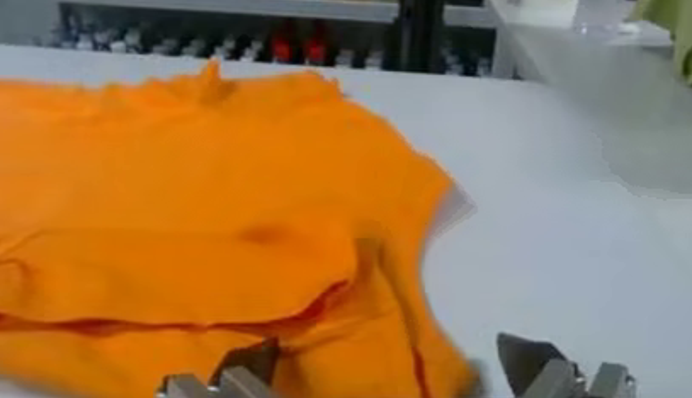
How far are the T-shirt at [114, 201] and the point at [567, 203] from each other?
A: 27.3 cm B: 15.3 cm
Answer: A
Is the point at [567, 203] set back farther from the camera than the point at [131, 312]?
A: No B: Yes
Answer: B
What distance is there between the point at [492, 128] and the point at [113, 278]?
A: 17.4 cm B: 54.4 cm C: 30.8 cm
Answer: C
